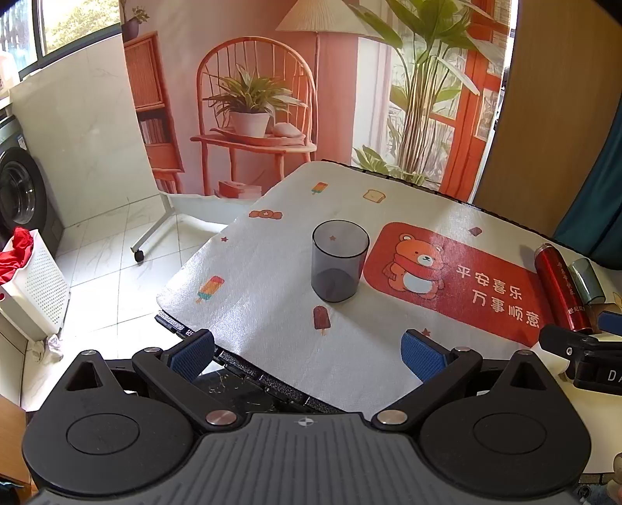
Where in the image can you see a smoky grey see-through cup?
(339,265)

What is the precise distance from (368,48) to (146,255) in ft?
3.907

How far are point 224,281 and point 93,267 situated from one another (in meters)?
1.154

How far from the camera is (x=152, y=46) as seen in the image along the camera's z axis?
2.212 ft

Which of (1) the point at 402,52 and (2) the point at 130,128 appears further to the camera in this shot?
(2) the point at 130,128

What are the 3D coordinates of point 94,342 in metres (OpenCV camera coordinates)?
(-0.806, 0.297, 0.850)

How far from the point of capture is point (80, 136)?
1.097 metres

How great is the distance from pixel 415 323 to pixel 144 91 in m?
1.137

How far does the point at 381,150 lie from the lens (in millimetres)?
787

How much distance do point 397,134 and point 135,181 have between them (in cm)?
142.7

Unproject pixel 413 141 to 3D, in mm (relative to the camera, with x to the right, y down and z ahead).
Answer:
(297, -344, 732)

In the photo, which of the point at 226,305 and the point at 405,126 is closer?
the point at 226,305

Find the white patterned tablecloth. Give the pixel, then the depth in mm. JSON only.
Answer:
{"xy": [272, 323], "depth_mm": 371}

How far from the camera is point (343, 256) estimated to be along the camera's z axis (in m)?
0.347

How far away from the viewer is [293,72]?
27.05 inches

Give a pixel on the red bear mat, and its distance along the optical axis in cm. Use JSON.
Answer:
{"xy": [455, 280], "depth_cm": 42.6}

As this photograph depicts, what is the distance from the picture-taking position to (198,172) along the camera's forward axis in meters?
1.042

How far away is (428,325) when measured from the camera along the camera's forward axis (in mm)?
368

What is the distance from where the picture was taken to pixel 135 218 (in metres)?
1.381

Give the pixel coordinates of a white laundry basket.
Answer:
(35, 288)

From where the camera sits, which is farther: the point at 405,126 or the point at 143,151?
the point at 143,151
